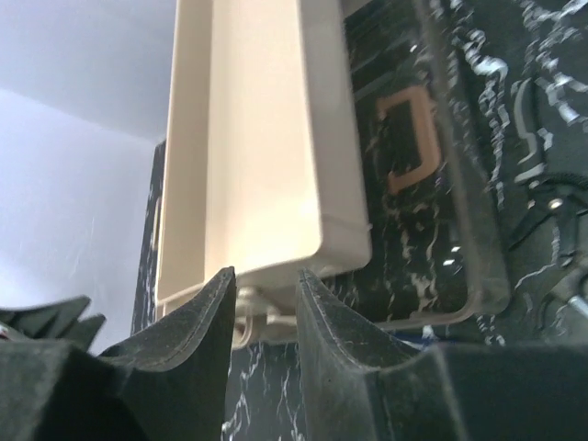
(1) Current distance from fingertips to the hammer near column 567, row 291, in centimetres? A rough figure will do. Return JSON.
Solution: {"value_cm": 28}
